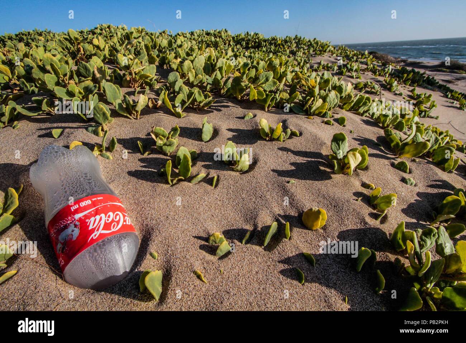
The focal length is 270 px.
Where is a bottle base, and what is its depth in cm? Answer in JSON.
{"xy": [103, 262], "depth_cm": 23.2}
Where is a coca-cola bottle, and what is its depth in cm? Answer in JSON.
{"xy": [84, 218], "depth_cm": 23.5}
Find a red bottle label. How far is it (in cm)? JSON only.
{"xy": [86, 225], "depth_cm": 23.2}
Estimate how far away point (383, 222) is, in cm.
28.9
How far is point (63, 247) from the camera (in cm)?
22.8
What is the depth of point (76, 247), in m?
0.225
